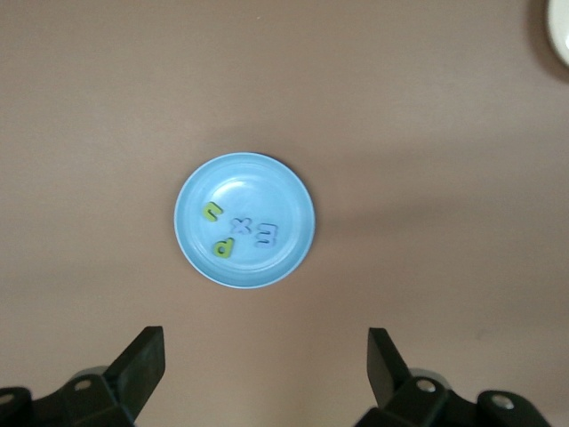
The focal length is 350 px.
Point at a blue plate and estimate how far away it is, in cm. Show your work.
Position in the image: (245, 222)
Opposite edges: (195, 171), (293, 270)
Apparent size = √((293 − 195)² + (270 − 171)²) = 139 px
True size ≈ 20.0 cm
Distance = focal length × true size / apparent size = 350 × 20.0 / 139 = 50.4 cm
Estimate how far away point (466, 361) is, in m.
0.585
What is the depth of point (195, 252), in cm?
51.2
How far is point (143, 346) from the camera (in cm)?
13.1
